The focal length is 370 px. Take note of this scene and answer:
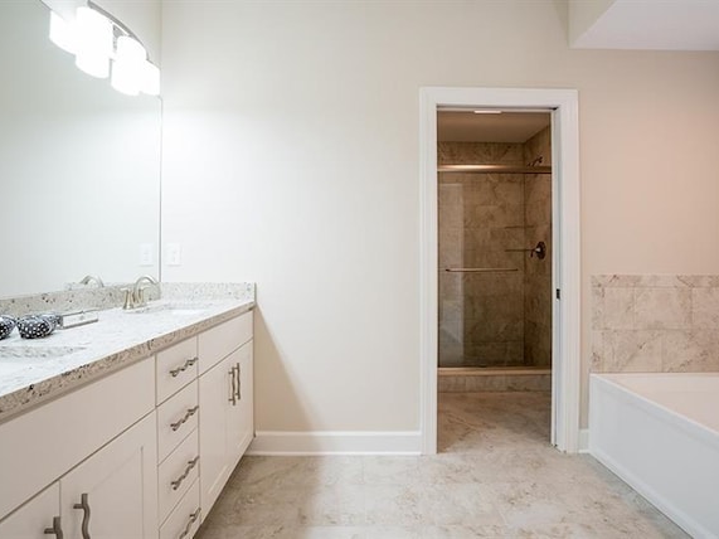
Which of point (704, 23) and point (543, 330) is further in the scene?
point (543, 330)

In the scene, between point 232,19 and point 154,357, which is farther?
point 232,19

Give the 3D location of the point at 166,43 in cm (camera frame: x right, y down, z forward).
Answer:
(-107, -126, 206)

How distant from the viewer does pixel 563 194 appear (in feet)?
6.72

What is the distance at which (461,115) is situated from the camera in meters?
3.05

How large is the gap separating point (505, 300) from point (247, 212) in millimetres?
2788

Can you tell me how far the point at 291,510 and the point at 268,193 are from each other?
5.13 ft

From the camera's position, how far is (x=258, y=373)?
2.08m

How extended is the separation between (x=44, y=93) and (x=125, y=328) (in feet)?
3.18

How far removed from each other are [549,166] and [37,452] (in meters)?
3.65

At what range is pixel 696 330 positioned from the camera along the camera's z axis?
2.08 meters

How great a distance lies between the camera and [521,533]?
1.46 meters

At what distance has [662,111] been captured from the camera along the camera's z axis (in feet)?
6.80

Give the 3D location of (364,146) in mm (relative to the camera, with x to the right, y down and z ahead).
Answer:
(30, -689, 2062)

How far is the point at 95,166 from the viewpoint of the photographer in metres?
1.69

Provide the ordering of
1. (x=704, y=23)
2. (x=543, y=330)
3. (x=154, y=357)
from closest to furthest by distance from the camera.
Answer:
(x=154, y=357), (x=704, y=23), (x=543, y=330)

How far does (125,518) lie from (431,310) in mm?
1538

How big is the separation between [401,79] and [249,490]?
2266 millimetres

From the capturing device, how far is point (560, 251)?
6.81ft

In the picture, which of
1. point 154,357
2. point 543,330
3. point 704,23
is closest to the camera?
point 154,357

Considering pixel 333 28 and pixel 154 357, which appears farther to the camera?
pixel 333 28

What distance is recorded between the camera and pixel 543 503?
1.64 m

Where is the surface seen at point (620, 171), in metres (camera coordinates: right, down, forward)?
(1.48, -0.56, 2.07)
